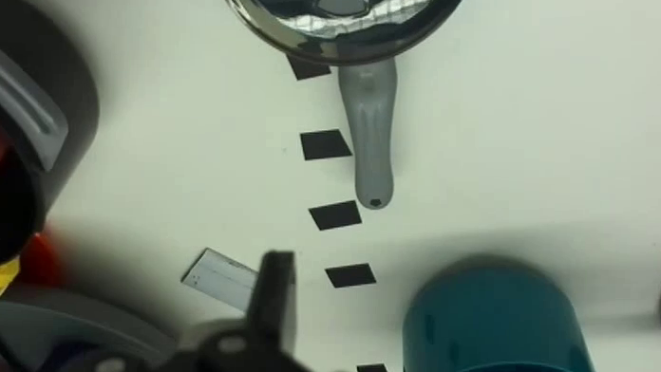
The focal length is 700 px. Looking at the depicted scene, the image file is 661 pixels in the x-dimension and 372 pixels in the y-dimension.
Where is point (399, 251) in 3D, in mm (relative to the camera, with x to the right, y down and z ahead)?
(42, 40, 423)

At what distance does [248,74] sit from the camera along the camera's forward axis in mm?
352

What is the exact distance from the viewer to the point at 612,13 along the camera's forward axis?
324 millimetres

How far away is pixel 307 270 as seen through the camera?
0.436 m

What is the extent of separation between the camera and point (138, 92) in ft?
1.184

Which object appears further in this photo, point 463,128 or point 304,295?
point 304,295

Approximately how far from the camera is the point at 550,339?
0.375 metres

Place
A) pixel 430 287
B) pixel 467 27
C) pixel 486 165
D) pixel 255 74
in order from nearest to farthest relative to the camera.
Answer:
pixel 467 27
pixel 255 74
pixel 486 165
pixel 430 287

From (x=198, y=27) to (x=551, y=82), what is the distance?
0.176 m

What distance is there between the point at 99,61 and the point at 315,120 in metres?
0.112

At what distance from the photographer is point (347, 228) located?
41.3 centimetres

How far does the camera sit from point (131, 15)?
33.5 cm

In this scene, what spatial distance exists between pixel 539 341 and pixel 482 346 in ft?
0.101

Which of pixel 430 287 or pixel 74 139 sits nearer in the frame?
pixel 74 139

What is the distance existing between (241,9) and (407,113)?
110 millimetres

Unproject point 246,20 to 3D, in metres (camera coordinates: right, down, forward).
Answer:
(-0.036, -0.071, 0.298)

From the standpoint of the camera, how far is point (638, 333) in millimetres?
459

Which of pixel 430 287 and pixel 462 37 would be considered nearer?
pixel 462 37

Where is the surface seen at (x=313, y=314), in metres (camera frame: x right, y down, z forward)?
(-0.011, 0.085, 0.461)

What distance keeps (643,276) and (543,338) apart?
99mm

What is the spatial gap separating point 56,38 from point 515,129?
0.229m

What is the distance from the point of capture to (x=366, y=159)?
1.156 feet

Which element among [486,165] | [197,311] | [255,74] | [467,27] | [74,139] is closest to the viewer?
[74,139]
